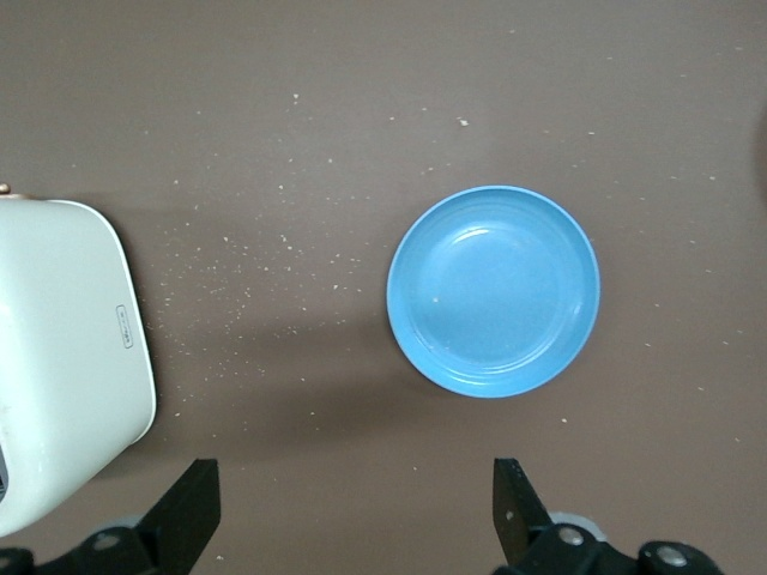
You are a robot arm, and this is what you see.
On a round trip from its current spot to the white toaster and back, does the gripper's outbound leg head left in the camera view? Yes.
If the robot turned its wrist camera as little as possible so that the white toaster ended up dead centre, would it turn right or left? Left.
